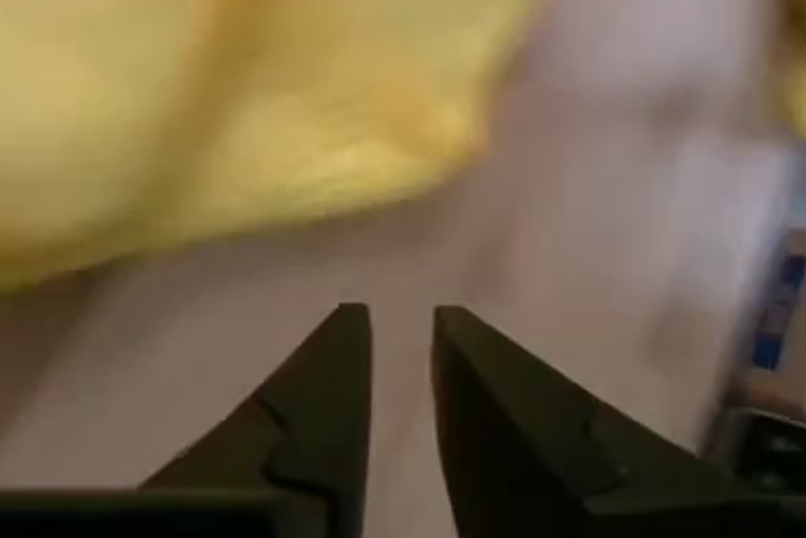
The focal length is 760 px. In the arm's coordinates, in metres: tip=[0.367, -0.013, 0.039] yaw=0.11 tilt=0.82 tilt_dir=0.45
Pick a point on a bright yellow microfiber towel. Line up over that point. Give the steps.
Bright yellow microfiber towel: pixel (27, 29)
Where the gripper would land: (211, 293)
Error right in the picture ≈ -0.039 m
Error up in the picture ≈ 0.045 m
Picture right, in the arm's axes = (cos(yaw), sin(yaw)) = (cos(0.11), sin(0.11)) = (0.994, 0.110)
Picture up, in the arm's axes = (-sin(yaw), cos(yaw)) = (-0.110, 0.994)
Move = error right × picture right + error up × picture up = -0.039 × (0.994, 0.110) + 0.045 × (-0.110, 0.994) = (-0.044, 0.040) m
Goal = tip + move = (0.367, -0.013) + (-0.044, 0.040) = (0.323, 0.027) m
Length of the move = √((-0.044)² + 0.040²) = 0.059 m
Lined up before moving (within 0.02 m)? 0.059 ≥ 0.02, so no
